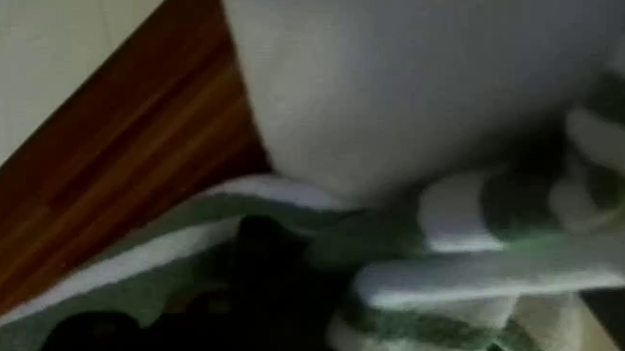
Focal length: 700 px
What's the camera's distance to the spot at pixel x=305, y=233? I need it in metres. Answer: 0.140 metres.
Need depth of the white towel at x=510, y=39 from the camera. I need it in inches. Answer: 4.0 inches.
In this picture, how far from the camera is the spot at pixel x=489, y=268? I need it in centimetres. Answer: 11.8 centimetres.
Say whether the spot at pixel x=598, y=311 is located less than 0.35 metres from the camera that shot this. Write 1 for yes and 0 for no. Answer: 1
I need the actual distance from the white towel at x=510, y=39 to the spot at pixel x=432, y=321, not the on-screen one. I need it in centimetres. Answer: 6.0 centimetres.
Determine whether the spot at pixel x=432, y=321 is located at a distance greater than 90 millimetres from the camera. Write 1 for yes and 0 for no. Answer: 1
